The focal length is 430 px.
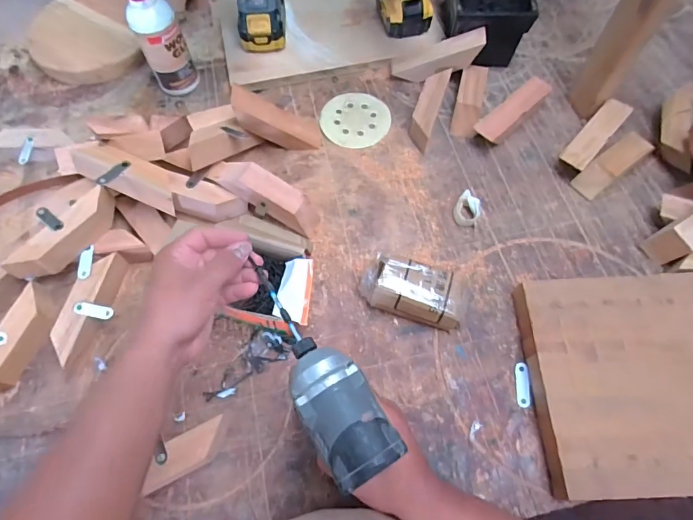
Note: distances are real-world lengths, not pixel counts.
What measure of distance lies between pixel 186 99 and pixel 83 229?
30.9 centimetres

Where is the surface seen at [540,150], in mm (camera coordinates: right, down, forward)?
(321, -181, 709)

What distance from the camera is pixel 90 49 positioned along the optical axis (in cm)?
79.1

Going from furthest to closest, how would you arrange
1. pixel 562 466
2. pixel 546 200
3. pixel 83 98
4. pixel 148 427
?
pixel 83 98
pixel 546 200
pixel 562 466
pixel 148 427

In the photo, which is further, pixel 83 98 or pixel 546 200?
pixel 83 98

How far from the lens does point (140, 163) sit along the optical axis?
1.897 feet

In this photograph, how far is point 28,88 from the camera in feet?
2.581

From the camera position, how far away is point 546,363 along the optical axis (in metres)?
0.515

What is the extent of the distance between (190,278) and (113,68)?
62.8 centimetres

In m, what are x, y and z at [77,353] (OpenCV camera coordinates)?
(-0.350, 0.122, 0.552)

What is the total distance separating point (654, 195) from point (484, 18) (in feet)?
1.277

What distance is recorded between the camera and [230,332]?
0.586m

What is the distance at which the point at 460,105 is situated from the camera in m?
0.717

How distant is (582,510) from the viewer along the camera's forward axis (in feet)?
4.292

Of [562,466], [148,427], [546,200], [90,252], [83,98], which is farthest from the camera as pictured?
[83,98]

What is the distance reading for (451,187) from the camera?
2.237 feet

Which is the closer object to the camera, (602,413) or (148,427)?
(148,427)

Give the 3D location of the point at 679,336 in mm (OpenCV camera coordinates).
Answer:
(415, 95, 535)

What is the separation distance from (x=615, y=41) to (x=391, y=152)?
354 millimetres

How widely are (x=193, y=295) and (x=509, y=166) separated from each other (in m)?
0.548

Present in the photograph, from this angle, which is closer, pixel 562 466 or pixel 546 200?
pixel 562 466

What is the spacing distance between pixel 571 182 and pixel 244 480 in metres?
0.639

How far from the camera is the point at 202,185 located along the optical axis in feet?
2.063
